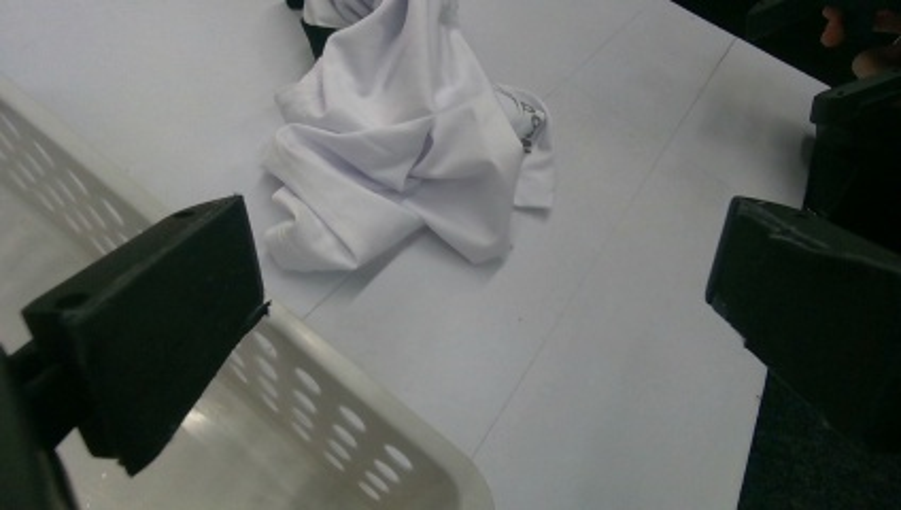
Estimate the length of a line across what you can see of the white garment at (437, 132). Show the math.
Actual span ~ 14.9 cm
Edges: (274, 137), (546, 130)
Span in the image = sqrt((546 - 274)**2 + (137 - 130)**2) = 272 px
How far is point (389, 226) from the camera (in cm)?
21.8
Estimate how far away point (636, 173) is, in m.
0.321
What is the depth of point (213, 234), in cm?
7.4
